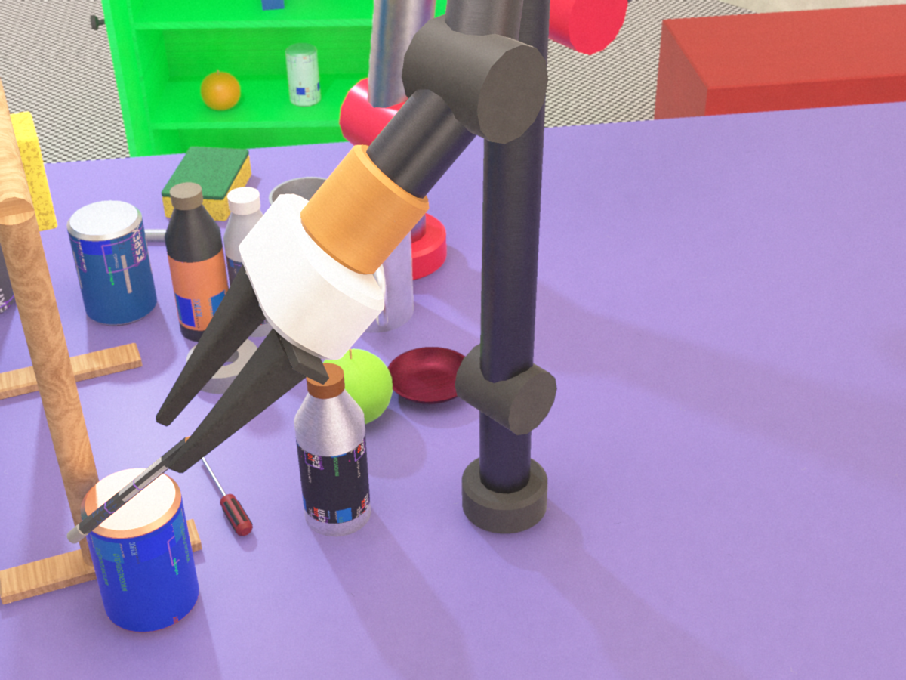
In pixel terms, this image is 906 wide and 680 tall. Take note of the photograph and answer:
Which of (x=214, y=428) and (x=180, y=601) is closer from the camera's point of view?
(x=214, y=428)

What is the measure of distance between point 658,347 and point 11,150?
65.3cm

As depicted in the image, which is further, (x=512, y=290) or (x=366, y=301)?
(x=512, y=290)

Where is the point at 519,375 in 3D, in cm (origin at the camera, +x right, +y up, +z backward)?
(5.1, -2.7, -99.4)

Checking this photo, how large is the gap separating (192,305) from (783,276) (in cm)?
62.2

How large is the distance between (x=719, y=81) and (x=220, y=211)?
1581mm

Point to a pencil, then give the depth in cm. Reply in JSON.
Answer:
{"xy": [124, 495], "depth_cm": 79.8}

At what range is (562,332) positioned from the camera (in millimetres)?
1307

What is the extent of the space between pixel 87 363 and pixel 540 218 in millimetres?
537

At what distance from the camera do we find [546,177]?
156.5 cm

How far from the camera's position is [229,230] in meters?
1.248

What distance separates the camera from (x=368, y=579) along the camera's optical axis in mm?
1038

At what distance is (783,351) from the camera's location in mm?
1275

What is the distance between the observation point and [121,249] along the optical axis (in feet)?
4.184

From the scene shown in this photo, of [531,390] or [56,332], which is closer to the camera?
[56,332]

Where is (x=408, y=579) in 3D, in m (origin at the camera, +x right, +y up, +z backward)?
(-0.036, -0.193, -1.037)

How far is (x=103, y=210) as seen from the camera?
4.263 ft

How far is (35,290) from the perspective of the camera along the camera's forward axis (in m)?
0.880
